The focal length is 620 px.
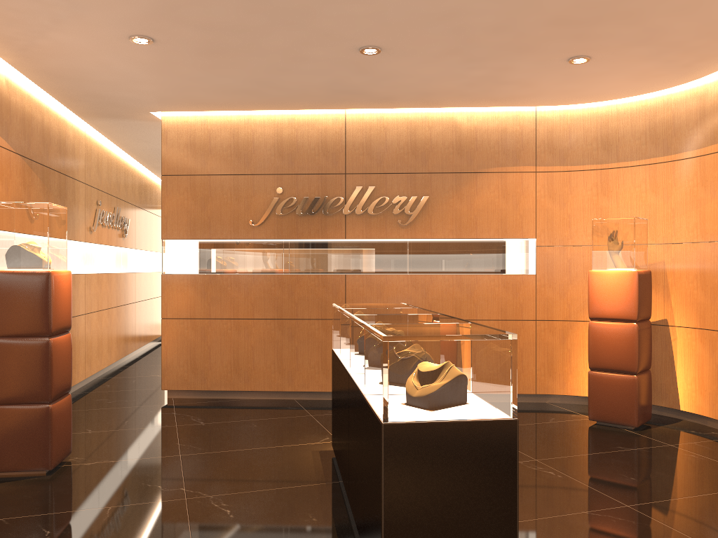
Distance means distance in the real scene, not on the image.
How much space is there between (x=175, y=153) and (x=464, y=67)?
11.5 ft

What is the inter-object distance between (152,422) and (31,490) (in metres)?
1.91

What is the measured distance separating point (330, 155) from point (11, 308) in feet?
12.3

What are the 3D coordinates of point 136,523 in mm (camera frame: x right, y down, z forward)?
(-1319, 1510, 3685)

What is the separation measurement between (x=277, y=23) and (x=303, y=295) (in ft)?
10.9

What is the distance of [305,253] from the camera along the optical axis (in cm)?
713

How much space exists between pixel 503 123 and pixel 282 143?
2.51 m

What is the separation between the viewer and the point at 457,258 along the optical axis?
703 centimetres

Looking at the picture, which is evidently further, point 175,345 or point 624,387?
point 175,345

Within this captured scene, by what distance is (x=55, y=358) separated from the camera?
4.59 meters

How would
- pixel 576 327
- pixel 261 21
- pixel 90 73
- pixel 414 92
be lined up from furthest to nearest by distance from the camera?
pixel 576 327, pixel 414 92, pixel 90 73, pixel 261 21

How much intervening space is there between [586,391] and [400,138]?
11.5ft

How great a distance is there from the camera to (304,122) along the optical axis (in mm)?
7125

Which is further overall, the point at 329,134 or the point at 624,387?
the point at 329,134

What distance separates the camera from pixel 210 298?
7.19 meters

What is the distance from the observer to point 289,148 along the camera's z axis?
281 inches

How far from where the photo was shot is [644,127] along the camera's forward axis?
650 cm

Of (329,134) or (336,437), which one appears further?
(329,134)

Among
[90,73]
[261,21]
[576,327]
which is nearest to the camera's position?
[261,21]

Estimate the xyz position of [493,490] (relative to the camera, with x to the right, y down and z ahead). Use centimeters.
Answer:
(59, 97, 271)

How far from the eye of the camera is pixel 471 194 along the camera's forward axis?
7016 millimetres

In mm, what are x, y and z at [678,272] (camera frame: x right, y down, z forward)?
(3189, 32, 6209)

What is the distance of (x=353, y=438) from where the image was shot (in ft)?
11.9
